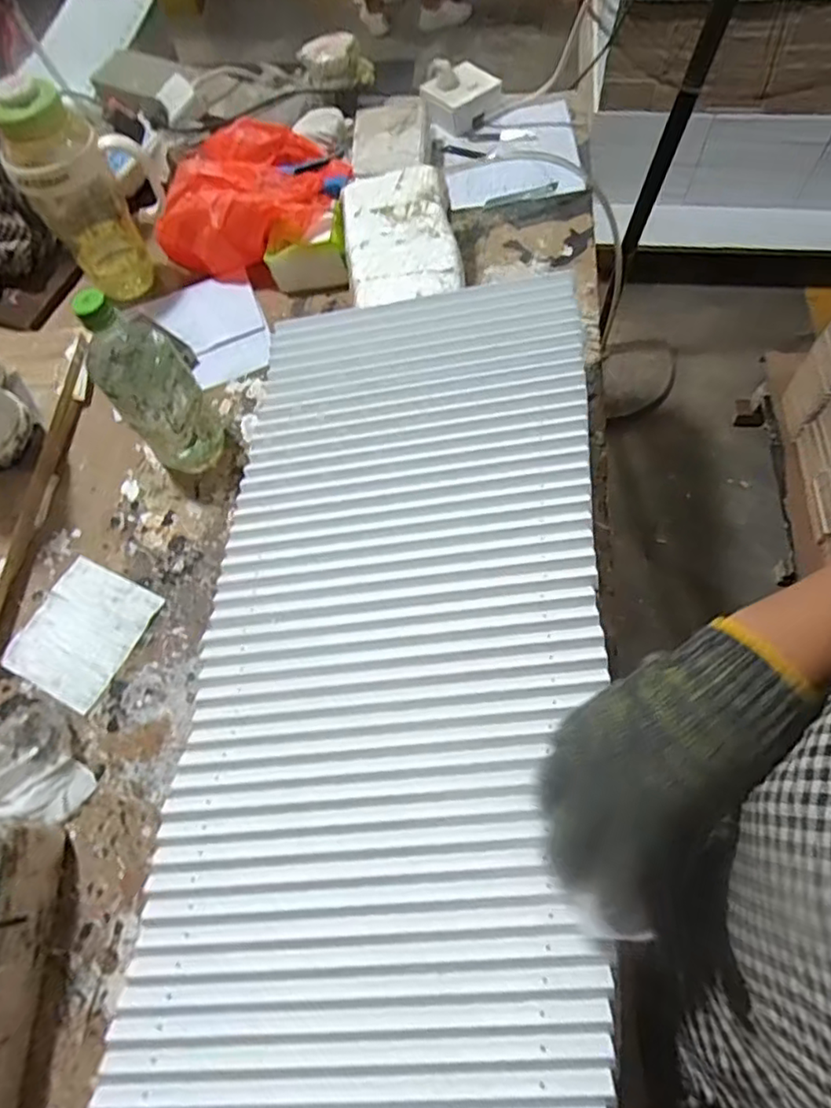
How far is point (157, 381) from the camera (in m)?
0.585
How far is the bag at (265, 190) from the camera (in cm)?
80.7
